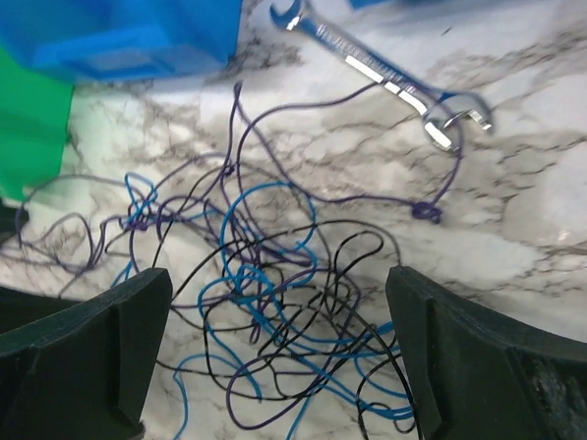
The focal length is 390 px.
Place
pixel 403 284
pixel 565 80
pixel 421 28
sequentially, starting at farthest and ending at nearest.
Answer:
pixel 421 28
pixel 565 80
pixel 403 284

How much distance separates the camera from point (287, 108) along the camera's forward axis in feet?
0.765

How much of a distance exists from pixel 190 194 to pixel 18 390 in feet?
0.662

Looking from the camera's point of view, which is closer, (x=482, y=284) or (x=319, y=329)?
(x=482, y=284)

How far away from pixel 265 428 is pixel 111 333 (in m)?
0.159

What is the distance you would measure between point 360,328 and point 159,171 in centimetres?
17.6

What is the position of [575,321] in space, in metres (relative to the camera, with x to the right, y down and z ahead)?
(0.121, 0.044, 0.163)

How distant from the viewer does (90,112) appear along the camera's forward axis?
31.4 cm

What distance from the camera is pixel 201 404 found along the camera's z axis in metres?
0.245

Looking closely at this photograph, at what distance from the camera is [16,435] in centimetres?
6.7

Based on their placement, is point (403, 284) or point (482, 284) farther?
point (482, 284)

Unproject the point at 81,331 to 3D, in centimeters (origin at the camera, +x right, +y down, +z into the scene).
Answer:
(-4.8, 2.5, 8.6)

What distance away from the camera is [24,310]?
0.212m

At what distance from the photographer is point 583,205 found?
0.165 metres

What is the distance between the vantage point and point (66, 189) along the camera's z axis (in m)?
0.321

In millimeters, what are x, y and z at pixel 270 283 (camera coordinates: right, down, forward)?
(-13, 37, 223)

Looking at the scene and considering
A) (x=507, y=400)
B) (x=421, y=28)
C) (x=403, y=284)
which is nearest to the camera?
(x=507, y=400)

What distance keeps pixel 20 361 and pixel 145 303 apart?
0.054 metres

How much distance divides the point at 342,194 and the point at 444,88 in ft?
0.244

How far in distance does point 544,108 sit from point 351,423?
182 mm

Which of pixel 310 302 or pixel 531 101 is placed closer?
pixel 531 101

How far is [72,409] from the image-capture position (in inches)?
3.24

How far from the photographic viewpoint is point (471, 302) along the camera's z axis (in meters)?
0.101
